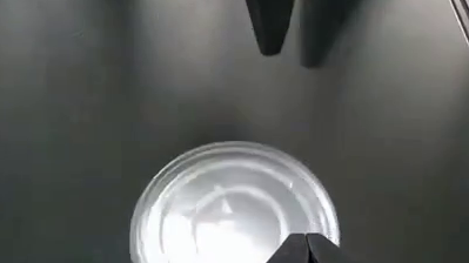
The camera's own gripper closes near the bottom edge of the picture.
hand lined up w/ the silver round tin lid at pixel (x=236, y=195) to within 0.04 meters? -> yes
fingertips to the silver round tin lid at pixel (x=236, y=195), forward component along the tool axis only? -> Looks like 55 millimeters.
